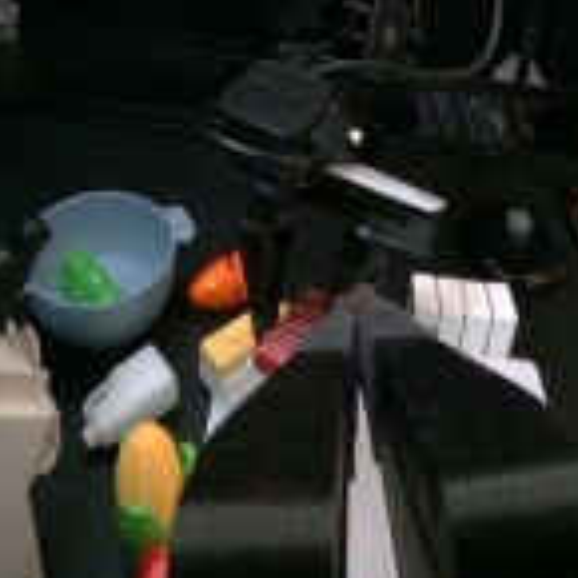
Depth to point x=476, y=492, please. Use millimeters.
73 mm
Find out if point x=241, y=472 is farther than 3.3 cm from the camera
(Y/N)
Y
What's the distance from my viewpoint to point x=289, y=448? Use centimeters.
8.4 cm
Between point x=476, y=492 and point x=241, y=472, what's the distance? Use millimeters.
29 mm
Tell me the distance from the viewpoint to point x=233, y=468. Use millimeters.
81 mm
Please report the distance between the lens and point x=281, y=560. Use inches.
2.9 in
